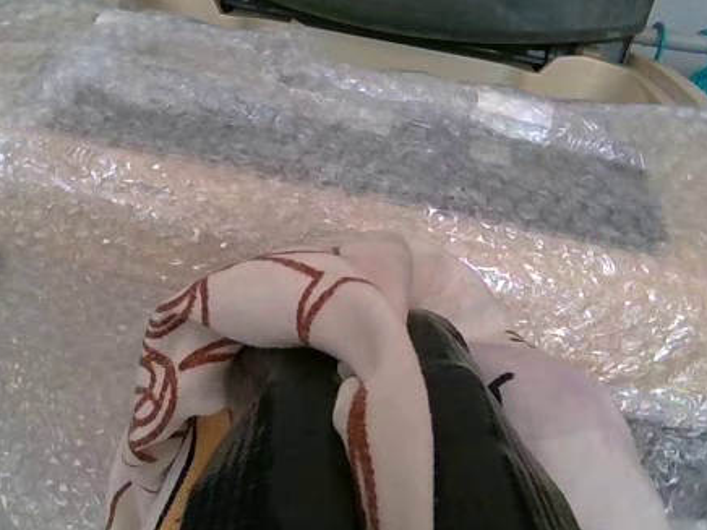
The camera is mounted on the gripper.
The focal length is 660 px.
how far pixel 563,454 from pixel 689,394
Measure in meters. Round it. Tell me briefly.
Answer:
Just about 0.24 m.
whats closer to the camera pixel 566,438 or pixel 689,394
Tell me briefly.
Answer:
Pixel 566,438, I think.
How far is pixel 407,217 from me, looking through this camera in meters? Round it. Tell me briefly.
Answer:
Somewhere near 0.29 m.
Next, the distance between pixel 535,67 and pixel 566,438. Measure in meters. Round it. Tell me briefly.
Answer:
Looks like 0.59 m.
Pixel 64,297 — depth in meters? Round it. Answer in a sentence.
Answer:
The depth is 0.31 m.
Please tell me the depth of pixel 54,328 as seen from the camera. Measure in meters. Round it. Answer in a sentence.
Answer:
Its depth is about 0.31 m.
